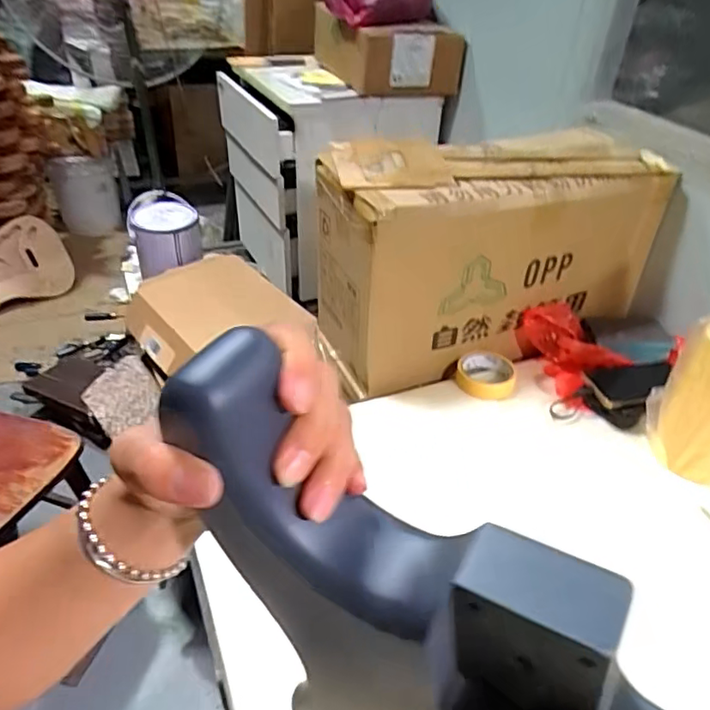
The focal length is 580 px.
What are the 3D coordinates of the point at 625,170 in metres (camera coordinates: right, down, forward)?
(0.386, -0.263, 0.817)

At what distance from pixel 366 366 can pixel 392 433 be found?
0.357 feet

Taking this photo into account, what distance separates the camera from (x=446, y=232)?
2.420 feet

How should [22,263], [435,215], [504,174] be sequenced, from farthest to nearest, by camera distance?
[22,263], [504,174], [435,215]

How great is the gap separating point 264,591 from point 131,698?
1.228m

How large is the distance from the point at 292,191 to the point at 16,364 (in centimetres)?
133.8

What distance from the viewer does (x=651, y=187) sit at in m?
0.815

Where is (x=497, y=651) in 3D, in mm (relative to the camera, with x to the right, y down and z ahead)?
(51, 106, 201)

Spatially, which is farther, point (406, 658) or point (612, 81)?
point (612, 81)

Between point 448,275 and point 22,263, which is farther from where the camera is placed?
point 22,263

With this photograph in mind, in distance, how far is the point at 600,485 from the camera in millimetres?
735

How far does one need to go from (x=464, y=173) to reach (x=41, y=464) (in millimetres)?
960

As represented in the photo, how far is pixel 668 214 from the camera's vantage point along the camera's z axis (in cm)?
89.4

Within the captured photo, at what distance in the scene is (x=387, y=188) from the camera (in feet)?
2.443

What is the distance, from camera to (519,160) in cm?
83.5

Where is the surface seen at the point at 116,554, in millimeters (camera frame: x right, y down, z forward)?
(-112, 94, 276)

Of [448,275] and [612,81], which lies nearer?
[448,275]

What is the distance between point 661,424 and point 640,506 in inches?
4.44

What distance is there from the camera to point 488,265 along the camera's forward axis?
2.605 ft

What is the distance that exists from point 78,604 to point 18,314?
2455 millimetres

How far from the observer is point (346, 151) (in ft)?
2.687

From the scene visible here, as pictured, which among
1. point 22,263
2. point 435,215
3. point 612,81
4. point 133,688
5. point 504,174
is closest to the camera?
point 435,215

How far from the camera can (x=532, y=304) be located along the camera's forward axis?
87.5 cm
